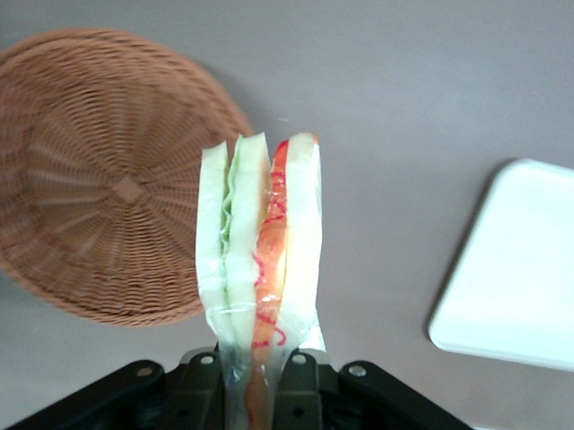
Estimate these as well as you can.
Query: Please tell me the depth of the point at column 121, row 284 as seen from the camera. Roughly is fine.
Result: Approximately 40 cm.
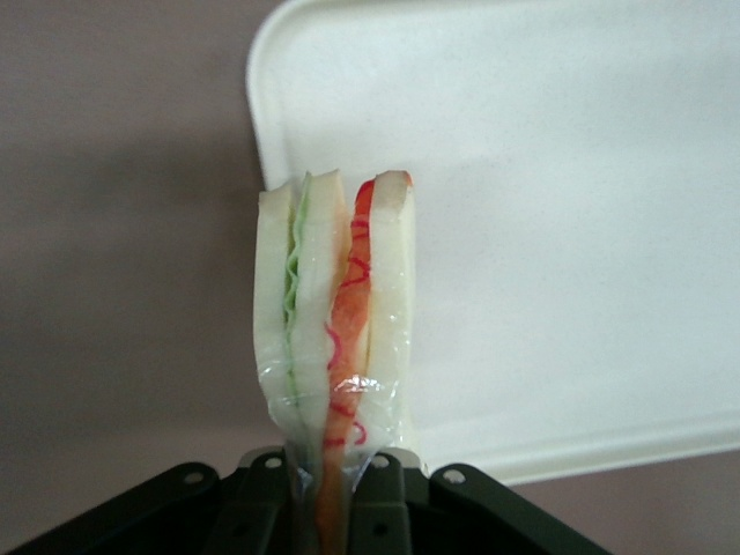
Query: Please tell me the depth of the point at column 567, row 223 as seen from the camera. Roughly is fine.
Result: Approximately 22 cm.
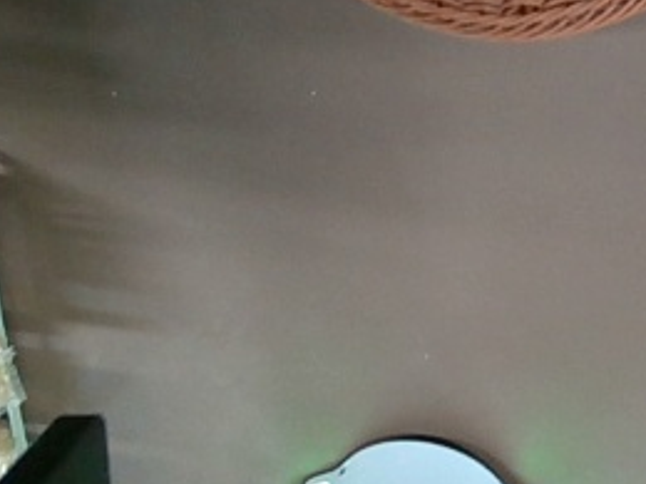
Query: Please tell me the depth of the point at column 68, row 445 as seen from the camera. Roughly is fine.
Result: Approximately 15 cm.
